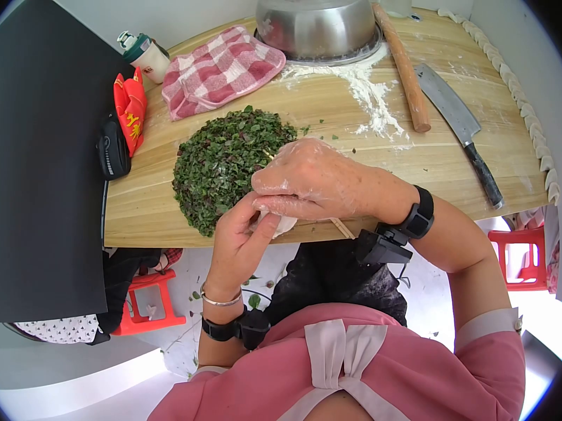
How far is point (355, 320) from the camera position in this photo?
0.330 m

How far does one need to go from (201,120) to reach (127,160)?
21.0 centimetres

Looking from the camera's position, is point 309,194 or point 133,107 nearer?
point 309,194

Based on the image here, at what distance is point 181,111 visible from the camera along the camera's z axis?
1.260 feet

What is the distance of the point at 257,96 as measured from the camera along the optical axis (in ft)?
1.182

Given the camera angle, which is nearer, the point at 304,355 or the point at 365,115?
the point at 304,355

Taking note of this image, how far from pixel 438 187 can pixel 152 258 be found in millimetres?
1086

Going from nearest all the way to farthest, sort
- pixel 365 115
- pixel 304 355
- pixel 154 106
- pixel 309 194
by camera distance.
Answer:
1. pixel 309 194
2. pixel 304 355
3. pixel 365 115
4. pixel 154 106

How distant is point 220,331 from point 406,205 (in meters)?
0.287

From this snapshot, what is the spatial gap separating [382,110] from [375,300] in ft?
1.164

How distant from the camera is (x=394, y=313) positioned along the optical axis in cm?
38.5

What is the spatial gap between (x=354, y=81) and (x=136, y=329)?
1.212 metres

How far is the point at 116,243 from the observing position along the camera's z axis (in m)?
0.398

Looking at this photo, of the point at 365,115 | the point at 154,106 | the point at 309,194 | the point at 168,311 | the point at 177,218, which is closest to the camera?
the point at 309,194

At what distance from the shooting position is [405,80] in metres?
0.273

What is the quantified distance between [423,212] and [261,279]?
944 mm

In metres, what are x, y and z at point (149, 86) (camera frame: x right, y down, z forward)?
(-0.364, -0.353, 0.452)

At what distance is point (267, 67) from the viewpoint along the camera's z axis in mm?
348

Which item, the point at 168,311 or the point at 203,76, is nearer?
the point at 203,76

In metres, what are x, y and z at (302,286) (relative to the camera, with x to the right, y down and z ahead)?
(0.049, 0.168, 0.456)

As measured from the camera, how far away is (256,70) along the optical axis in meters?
0.358

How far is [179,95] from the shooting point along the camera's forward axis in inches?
15.38

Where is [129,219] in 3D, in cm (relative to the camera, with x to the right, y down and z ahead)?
(-33.1, 2.1, 39.0)
